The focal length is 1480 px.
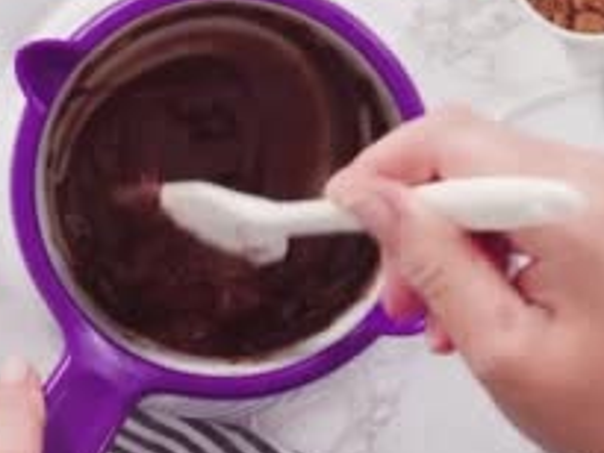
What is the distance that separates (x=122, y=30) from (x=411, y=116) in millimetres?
119

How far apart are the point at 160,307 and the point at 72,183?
62 mm

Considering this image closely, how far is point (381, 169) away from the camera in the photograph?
530 mm

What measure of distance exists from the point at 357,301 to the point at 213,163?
0.09m

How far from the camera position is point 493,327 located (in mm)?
525

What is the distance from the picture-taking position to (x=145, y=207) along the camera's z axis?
611mm

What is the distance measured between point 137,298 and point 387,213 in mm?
149

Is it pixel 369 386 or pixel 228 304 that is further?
pixel 369 386

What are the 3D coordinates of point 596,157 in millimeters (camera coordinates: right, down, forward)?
(109, -26, 554)

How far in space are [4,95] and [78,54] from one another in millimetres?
88

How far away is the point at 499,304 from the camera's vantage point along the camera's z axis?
0.52 metres

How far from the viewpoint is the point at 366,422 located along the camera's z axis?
75 centimetres

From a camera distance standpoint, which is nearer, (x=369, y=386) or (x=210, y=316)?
(x=210, y=316)

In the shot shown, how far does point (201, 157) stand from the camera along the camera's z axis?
0.62 meters

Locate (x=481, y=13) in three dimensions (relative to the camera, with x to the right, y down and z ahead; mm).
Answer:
(91, -108, 751)

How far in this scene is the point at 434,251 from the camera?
503 millimetres

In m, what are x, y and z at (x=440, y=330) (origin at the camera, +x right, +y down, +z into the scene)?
(0.05, 0.04, 0.56)

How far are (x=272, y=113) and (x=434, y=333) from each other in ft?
0.41

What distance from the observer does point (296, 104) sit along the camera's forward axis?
2.04 feet

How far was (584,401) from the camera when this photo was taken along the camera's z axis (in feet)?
1.80
